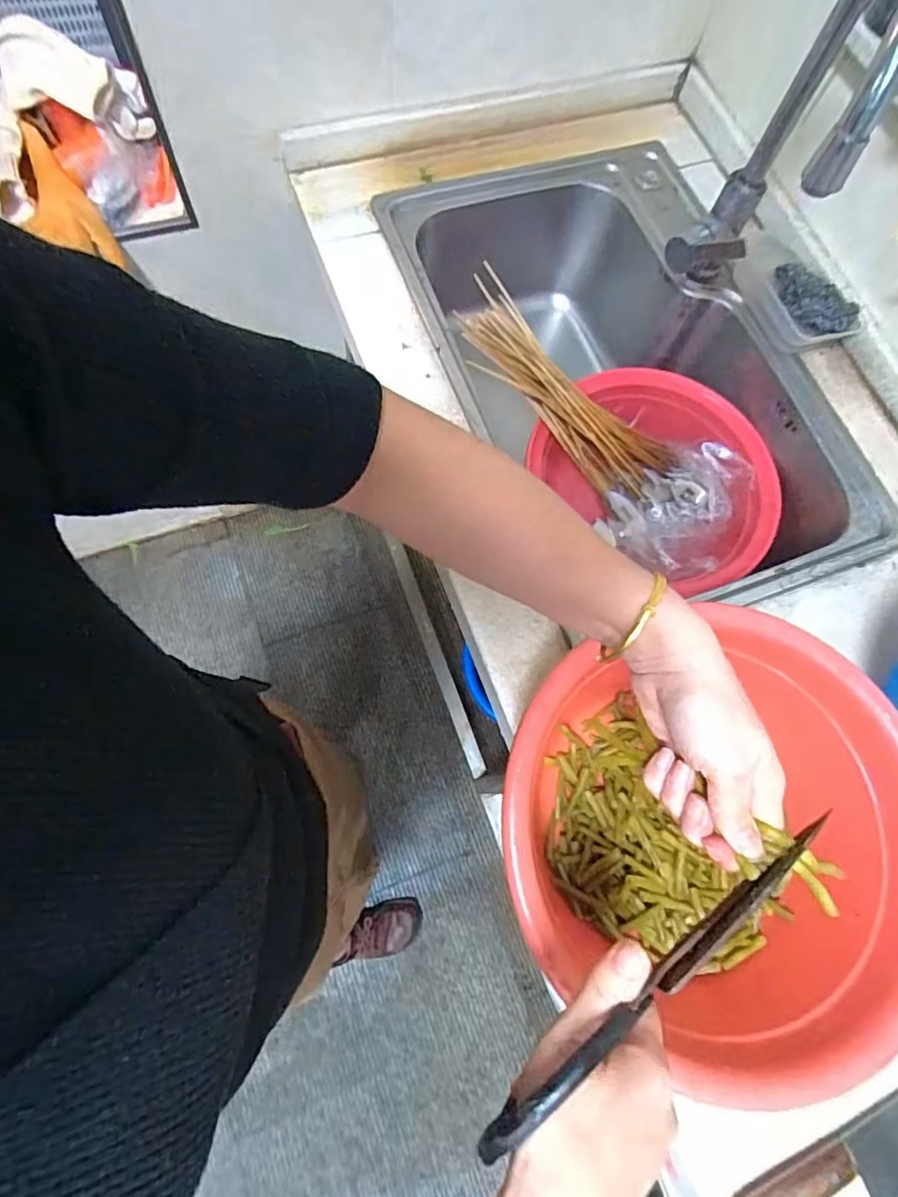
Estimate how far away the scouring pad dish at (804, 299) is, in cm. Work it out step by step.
Edges: (747, 247), (857, 332)
True size ≈ 17.1 cm
Apparent size = √((857 - 747)² + (332 - 247)²) = 139 px
Focal length ≈ 580 px
Depth = focal length · true size / apparent size = 580 · 17.1 / 139 = 71.4 cm
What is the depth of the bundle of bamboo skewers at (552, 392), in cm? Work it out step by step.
Edges: (474, 273), (666, 471)
True size ≈ 35.0 cm
Apparent size = √((666 - 474)² + (471 - 273)²) = 276 px
Depth = focal length · true size / apparent size = 580 · 35.0 / 276 = 73.6 cm
